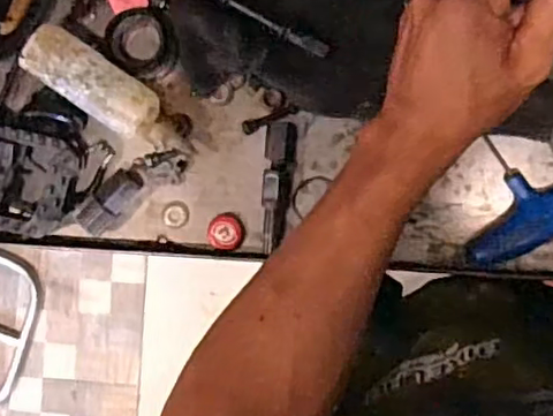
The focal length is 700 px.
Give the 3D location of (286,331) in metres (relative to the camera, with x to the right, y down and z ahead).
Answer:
(0.005, 0.063, 0.377)

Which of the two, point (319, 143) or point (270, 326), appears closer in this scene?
point (270, 326)

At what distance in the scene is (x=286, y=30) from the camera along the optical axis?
494 millimetres

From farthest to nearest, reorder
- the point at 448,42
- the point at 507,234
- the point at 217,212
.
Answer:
the point at 217,212 → the point at 507,234 → the point at 448,42

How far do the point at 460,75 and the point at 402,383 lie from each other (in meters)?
0.177

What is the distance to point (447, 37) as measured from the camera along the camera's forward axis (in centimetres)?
35.9

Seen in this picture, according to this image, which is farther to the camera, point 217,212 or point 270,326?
point 217,212

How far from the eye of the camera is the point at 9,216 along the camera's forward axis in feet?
1.693

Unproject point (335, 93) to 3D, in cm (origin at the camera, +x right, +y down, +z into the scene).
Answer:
(4.3, -8.5, 50.4)

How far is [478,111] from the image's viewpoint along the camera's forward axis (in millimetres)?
368

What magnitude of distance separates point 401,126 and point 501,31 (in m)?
0.075

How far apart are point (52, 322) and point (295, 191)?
109.6 centimetres

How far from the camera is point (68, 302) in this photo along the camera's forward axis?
146.4cm

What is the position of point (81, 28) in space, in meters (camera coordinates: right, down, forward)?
(-0.151, -0.140, 0.526)

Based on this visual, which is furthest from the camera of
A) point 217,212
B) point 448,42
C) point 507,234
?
point 217,212

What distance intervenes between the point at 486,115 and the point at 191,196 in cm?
23.9

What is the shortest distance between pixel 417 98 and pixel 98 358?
1218mm

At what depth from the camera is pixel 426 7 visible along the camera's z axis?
0.366 metres

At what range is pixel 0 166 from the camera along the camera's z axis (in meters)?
0.501

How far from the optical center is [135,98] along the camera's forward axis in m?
0.484

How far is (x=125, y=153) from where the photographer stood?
1.728 feet

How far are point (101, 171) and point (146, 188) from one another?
0.037 m
